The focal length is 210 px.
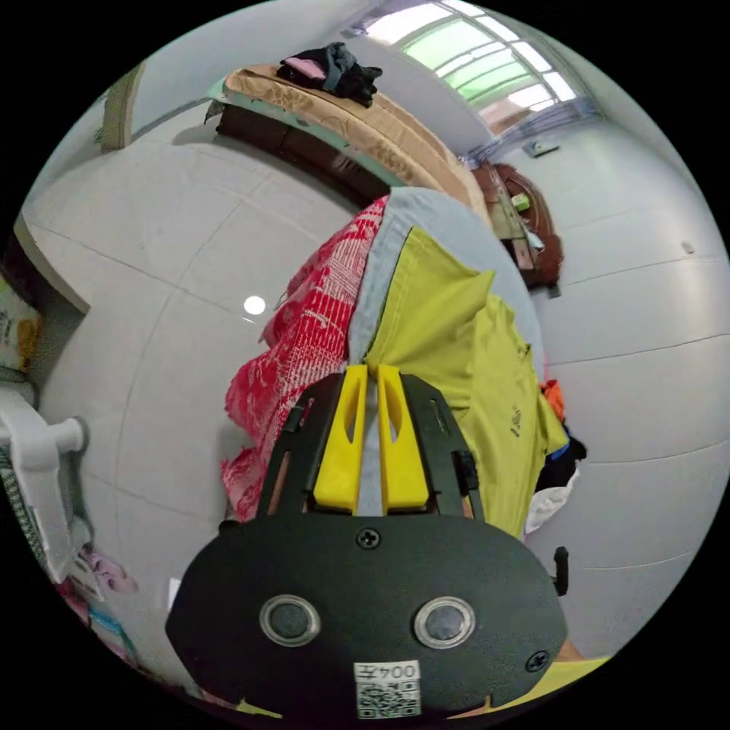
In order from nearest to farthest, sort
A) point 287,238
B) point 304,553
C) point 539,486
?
1. point 304,553
2. point 539,486
3. point 287,238

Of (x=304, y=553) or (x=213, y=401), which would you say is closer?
(x=304, y=553)

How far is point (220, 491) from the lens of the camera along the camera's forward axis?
2.446 feet

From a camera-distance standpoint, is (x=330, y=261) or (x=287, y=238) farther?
(x=287, y=238)

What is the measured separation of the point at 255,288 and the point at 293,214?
1.777 feet

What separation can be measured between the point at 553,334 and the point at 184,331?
6.882 feet

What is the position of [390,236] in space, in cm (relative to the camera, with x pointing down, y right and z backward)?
(-17.5, 2.7, -24.1)

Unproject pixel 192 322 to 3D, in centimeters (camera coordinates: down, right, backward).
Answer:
(-22.1, -78.5, -73.9)

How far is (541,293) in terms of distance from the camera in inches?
48.56

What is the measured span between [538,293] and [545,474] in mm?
1294

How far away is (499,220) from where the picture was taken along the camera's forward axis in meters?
1.381

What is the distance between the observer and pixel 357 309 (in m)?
0.200

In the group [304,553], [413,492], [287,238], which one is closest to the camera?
[304,553]

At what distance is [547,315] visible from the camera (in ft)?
3.842

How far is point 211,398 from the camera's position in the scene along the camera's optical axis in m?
0.778

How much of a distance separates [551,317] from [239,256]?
1955mm

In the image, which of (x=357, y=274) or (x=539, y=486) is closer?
(x=357, y=274)

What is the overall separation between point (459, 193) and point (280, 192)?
135.8 centimetres

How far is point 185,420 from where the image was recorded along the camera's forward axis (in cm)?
70.2

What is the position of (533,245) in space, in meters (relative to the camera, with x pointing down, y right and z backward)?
(-0.992, 1.285, -1.202)

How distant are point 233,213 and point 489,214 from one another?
2.039 metres

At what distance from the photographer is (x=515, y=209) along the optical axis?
1.354 meters

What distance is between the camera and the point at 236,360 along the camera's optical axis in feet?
2.808
